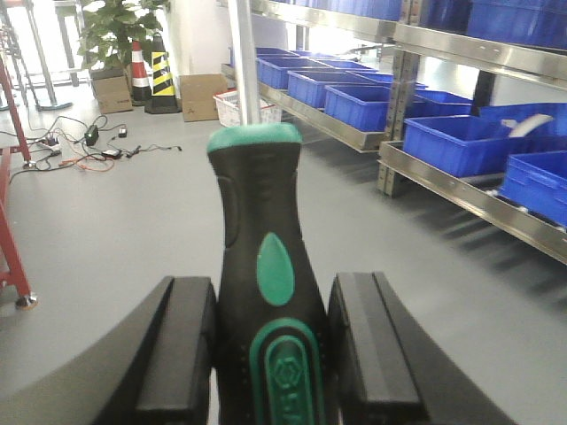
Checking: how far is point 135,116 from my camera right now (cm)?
357.0

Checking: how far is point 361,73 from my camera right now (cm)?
306.8

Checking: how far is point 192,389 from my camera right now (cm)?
7.6

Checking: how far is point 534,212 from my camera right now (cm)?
161.8

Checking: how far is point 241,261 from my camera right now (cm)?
10.5

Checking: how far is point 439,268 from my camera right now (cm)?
185.0

